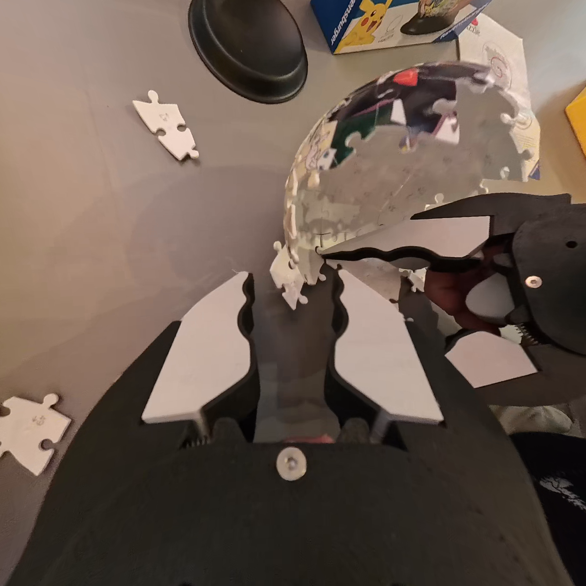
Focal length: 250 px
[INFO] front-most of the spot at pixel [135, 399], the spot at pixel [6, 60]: spot at pixel [135, 399]
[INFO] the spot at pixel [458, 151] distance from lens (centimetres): 14
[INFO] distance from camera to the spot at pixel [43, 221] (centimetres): 13
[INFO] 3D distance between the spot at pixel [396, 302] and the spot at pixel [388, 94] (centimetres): 16
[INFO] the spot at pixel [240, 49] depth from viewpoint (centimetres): 17
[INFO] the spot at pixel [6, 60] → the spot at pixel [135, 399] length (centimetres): 20
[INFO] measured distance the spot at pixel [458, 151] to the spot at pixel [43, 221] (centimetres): 23
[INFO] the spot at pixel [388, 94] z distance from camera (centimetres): 9
